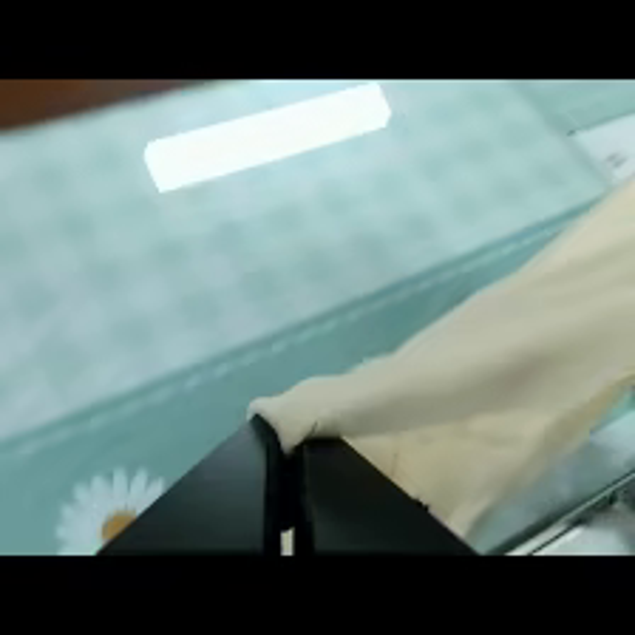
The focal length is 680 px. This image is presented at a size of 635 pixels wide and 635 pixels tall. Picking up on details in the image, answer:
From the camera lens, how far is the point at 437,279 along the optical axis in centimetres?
81.3

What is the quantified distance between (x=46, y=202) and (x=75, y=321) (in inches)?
6.09

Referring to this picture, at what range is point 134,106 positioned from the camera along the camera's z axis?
2.771ft

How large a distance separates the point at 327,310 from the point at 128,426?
251 millimetres

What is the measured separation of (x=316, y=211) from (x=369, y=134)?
15.6 cm

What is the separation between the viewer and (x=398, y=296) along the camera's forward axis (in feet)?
2.593

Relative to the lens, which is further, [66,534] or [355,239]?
[355,239]

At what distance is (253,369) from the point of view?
0.711 metres

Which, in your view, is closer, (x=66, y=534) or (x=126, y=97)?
(x=66, y=534)

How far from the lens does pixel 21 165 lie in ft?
2.538

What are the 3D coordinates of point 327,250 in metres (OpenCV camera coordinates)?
(0.037, -0.091, 0.801)

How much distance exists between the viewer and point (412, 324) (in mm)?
777

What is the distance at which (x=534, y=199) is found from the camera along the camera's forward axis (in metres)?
0.904

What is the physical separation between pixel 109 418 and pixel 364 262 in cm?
34.1

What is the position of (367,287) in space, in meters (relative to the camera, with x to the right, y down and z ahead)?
(0.082, -0.047, 0.787)

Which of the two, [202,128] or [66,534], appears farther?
[202,128]

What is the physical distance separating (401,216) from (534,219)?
0.609 ft

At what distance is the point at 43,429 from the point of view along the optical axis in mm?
640

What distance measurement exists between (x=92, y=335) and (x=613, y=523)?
574 mm

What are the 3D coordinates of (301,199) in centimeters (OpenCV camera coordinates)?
(0.7, -15.6, 82.8)

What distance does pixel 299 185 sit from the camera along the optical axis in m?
0.838
